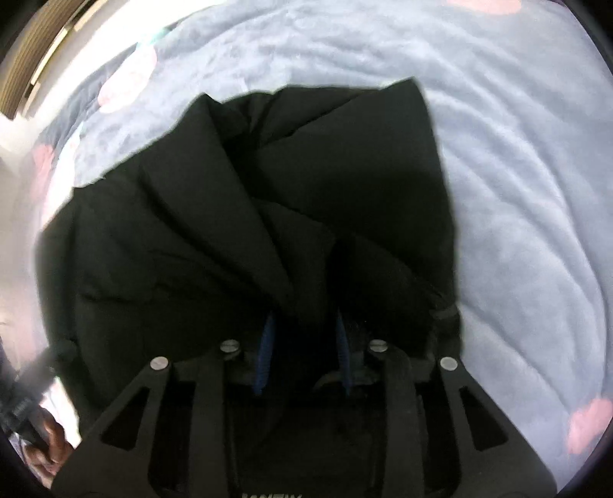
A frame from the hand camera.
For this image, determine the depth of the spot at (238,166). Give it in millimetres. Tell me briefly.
Roughly 164 millimeters from the viewpoint.
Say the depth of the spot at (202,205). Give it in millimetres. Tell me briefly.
About 125 millimeters.
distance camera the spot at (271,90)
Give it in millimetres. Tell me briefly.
About 204 millimeters.
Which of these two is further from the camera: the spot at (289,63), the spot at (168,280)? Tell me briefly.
Probably the spot at (289,63).
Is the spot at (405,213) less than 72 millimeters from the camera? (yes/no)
No.
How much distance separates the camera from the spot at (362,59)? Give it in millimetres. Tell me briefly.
Approximately 182 millimeters.
